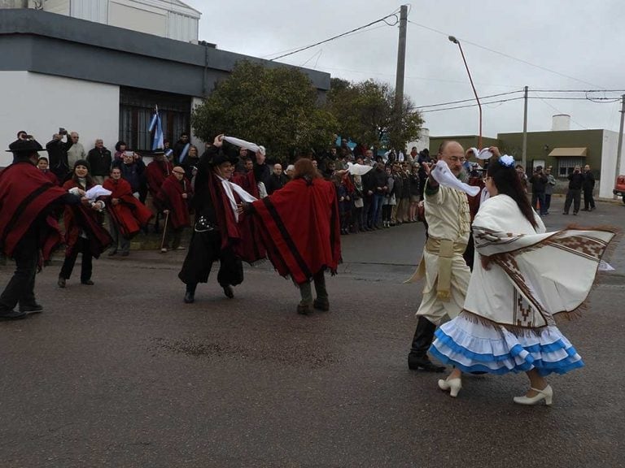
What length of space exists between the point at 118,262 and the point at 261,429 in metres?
8.89

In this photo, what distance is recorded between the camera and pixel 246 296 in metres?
9.13

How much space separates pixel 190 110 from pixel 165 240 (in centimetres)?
771

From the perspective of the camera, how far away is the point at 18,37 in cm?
1694

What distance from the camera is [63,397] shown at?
4980mm

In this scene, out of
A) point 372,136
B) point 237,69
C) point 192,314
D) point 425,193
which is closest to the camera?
point 425,193

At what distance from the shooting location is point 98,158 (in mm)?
16219

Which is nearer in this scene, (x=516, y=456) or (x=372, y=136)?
(x=516, y=456)

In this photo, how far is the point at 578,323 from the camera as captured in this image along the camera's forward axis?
7.63 meters

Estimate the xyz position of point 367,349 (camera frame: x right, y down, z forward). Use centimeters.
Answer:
(51, 107, 641)

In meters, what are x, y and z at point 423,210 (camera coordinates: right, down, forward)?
(0.95, -0.20, 5.95)

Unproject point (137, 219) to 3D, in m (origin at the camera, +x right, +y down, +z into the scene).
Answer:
(-2.90, -0.24, 11.46)

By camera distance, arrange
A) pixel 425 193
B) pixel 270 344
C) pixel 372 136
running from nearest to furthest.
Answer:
pixel 425 193 < pixel 270 344 < pixel 372 136

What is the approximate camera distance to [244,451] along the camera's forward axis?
4082 millimetres

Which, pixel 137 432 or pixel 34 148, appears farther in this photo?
pixel 34 148

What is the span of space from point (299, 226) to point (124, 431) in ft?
12.9

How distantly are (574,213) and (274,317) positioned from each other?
1943 cm

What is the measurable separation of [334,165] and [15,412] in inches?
476

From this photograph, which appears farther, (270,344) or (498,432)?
(270,344)

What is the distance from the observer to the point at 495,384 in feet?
17.7

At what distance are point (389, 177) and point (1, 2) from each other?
1371 centimetres

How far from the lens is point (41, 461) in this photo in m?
3.93

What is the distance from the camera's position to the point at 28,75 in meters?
16.9
